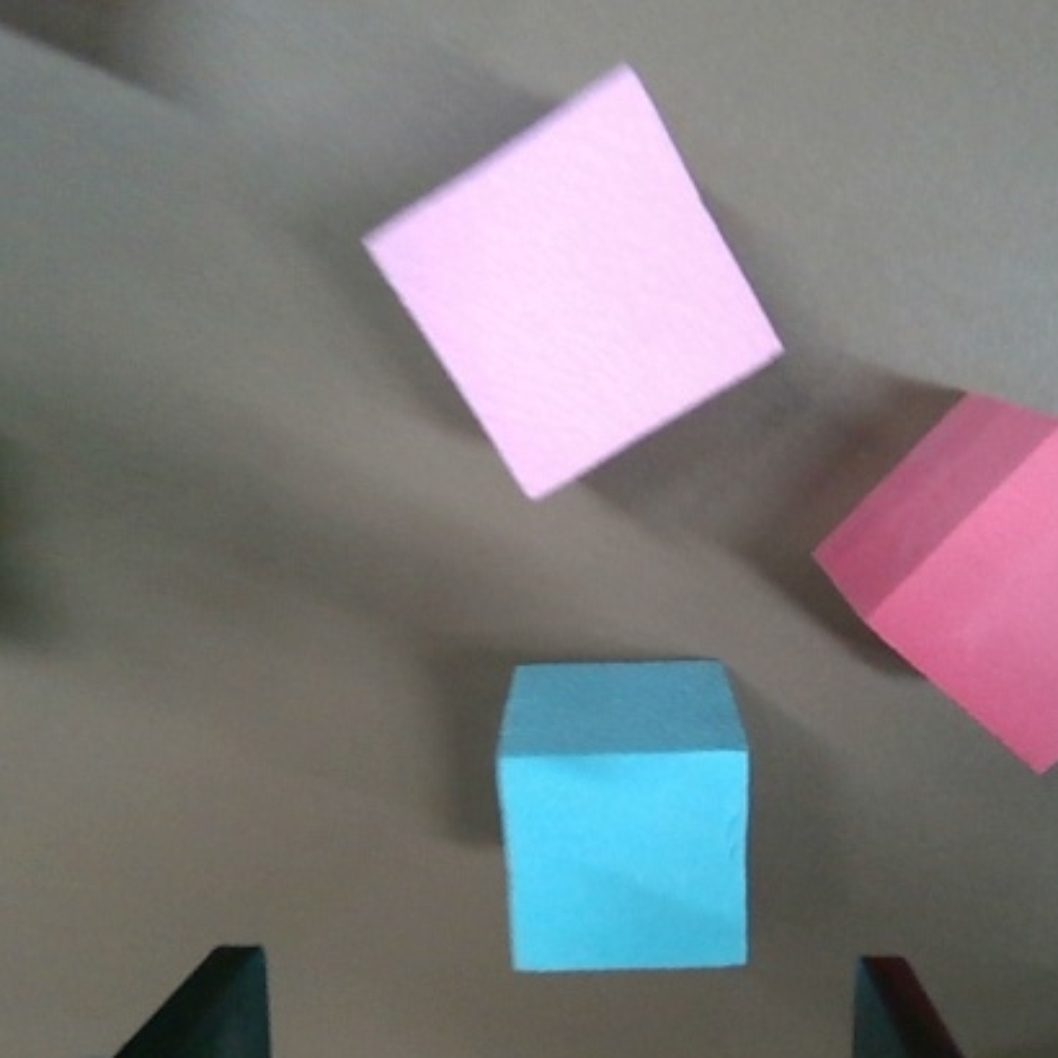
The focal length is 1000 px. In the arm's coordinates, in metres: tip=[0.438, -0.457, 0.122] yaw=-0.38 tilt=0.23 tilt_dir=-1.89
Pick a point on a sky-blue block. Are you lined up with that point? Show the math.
Sky-blue block: at (620, 757)
Where the gripper would land: (575, 798)
Error right in the picture ≈ 0.011 m
Error up in the picture ≈ 0.011 m
Picture right, in the arm's axes = (cos(yaw), sin(yaw)) = (cos(-0.38), sin(-0.38)) = (0.929, -0.371)
Picture up, in the arm's axes = (-sin(yaw), cos(yaw)) = (0.371, 0.929)
Move = error right × picture right + error up × picture up = 0.011 × (0.929, -0.371) + 0.011 × (0.371, 0.929) = (0.014, 0.006) m
Target = tip + move = (0.438, -0.457) + (0.014, 0.006) = (0.452, -0.451) m
Length of the move = √(0.014² + 0.006²) = 0.015 m
Lined up (within 0.02 m)? 0.015 < 0.02, so yes
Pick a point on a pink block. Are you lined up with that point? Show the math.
Pink block: at (574, 287)
Where the gripper would land: (575, 798)
Error right in the picture ≈ 0.004 m
Error up in the picture ≈ 0.112 m
Picture right, in the arm's axes = (cos(yaw), sin(yaw)) = (cos(-0.38), sin(-0.38)) = (0.929, -0.371)
Picture up, in the arm's axes = (-sin(yaw), cos(yaw)) = (0.371, 0.929)
Move = error right × picture right + error up × picture up = 0.004 × (0.929, -0.371) + 0.112 × (0.371, 0.929) = (0.045, 0.103) m
Target = tip + move = (0.438, -0.457) + (0.045, 0.103) = (0.483, -0.354) m
Length of the move = √(0.045² + 0.103²) = 0.112 m
Lined up (within 0.02 m)? 0.112 ≥ 0.02, so no
